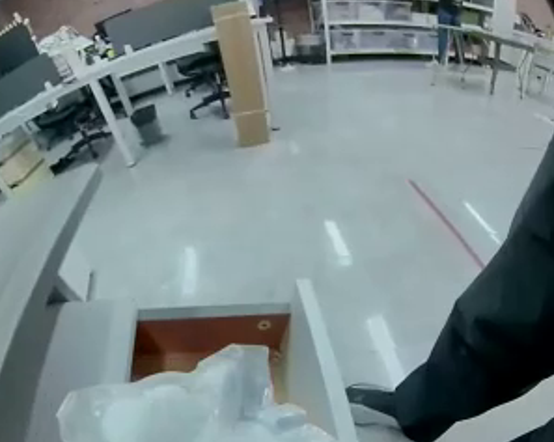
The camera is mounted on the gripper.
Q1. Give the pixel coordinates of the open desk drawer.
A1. (318, 368)

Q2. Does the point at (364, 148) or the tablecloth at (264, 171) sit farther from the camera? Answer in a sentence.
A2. I can't tell, because I don't see any tablecloth.

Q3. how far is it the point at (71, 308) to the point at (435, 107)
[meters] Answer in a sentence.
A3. The point at (435, 107) lies at a distance from the point at (71, 308) of about 3.0 meters.

